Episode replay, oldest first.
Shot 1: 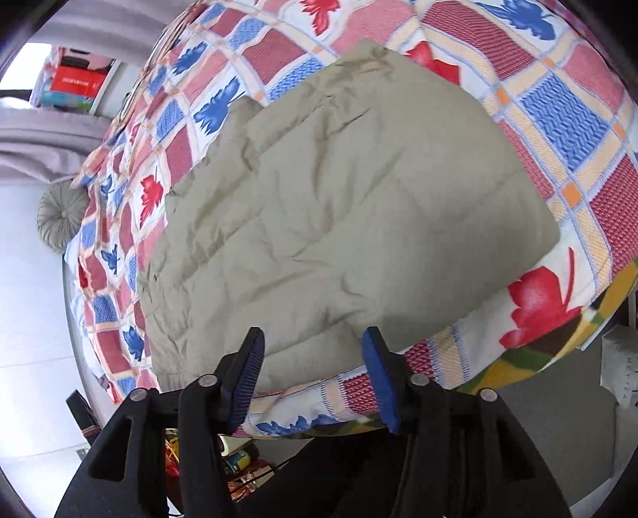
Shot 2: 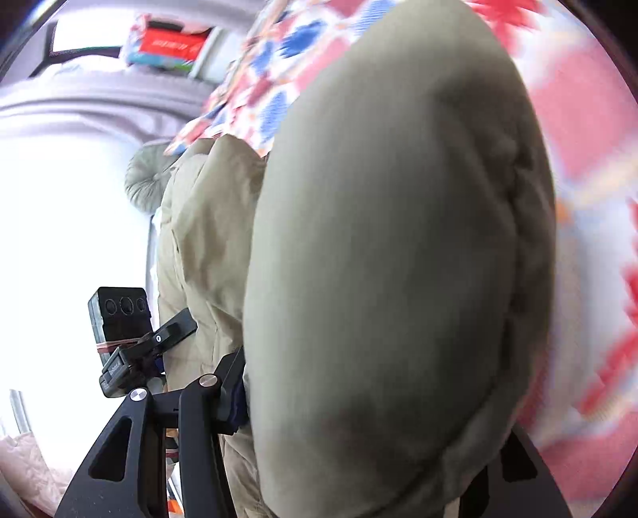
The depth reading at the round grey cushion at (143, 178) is 88.6 centimetres.
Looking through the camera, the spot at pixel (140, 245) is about 95.1 centimetres away.
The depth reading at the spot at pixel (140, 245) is 95.2 centimetres.
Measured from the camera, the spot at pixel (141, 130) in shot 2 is 80.3 centimetres away.
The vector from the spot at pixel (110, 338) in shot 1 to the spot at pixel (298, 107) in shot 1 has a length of 82.8 centimetres.
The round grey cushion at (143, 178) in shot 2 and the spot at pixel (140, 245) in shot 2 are 31.8 centimetres apart.
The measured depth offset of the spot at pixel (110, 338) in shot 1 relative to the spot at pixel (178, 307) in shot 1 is 27.5 centimetres.
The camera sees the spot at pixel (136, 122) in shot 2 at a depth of 76.5 centimetres.
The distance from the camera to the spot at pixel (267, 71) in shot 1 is 30.7 centimetres.
